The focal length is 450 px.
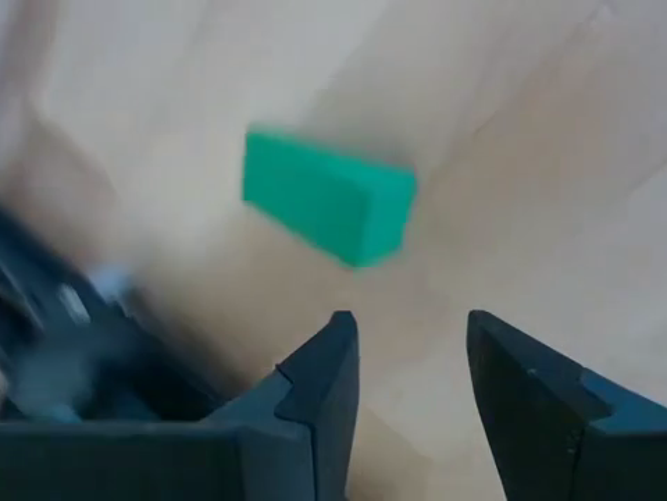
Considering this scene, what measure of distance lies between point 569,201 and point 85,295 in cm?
19.4

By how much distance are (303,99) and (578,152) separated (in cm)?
9.2

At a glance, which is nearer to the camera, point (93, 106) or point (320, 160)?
point (320, 160)

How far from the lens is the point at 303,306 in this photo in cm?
19.1

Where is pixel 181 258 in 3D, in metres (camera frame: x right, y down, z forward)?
(-0.067, 0.003, 0.203)

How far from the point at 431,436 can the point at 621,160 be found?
0.134m

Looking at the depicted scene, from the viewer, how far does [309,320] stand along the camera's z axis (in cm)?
19.3

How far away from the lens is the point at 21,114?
0.202 meters

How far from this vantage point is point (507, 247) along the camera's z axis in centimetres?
15.3

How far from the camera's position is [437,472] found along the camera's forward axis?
0.662 feet

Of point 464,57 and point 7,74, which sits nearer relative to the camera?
point 464,57

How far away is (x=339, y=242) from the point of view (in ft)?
0.492

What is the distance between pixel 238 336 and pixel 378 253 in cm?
9.0

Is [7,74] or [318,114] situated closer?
[318,114]

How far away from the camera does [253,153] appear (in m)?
0.163

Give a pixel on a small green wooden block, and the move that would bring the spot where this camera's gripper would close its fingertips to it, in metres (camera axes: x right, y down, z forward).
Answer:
(327, 198), offset (-0.020, -0.037, 0.040)

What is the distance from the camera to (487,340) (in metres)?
0.088

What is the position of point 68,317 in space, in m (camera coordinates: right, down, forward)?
(-0.115, 0.030, 0.204)
